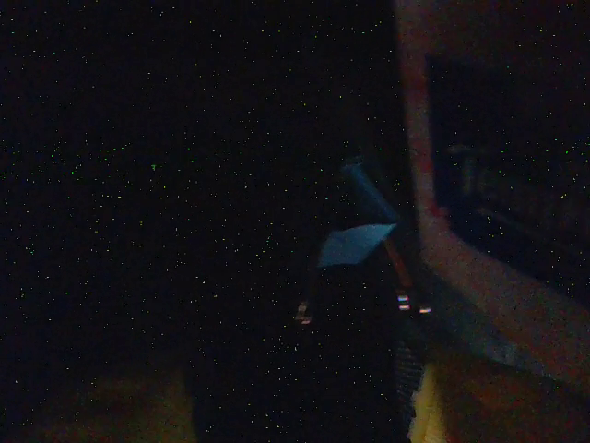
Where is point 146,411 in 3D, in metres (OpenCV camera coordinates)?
(-0.025, 0.031, 0.060)

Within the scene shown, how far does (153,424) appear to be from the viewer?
6.4 centimetres

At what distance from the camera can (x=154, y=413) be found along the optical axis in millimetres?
65

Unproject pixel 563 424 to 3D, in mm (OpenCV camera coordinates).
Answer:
(43, 32, 58)

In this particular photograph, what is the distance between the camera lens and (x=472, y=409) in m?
0.059

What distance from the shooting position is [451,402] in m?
0.065

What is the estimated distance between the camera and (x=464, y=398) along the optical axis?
6.2 centimetres

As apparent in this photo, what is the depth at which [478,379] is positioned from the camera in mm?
71

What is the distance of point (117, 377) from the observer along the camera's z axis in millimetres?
75

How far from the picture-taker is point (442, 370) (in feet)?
0.239

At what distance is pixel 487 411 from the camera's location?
58 millimetres
